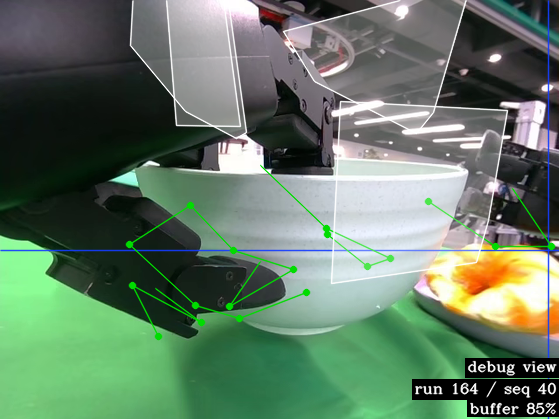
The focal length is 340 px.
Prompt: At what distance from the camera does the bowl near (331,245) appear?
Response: About 0.14 metres from the camera.

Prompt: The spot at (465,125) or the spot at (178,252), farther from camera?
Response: It would be the spot at (465,125).

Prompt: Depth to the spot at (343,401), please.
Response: The camera is 0.19 metres from the spot at (343,401).

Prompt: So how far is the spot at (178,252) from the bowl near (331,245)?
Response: Estimated: 0.06 metres.

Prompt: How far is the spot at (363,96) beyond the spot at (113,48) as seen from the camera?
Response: That's about 6.48 metres.

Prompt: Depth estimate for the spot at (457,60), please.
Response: Around 5.21 metres.

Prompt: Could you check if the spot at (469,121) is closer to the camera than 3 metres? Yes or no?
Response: no

